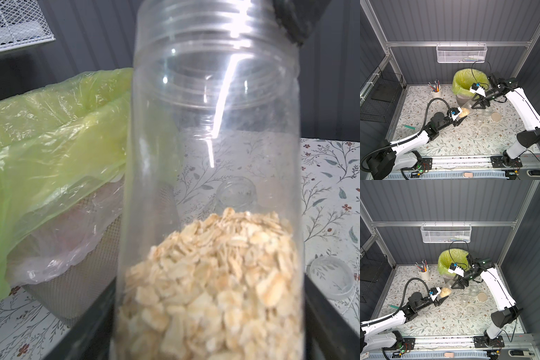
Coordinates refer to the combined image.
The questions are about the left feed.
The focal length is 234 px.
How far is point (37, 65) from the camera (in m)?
0.490
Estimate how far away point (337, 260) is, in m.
0.349
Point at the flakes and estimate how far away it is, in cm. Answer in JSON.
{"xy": [211, 286], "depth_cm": 5.9}
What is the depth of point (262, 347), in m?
0.057
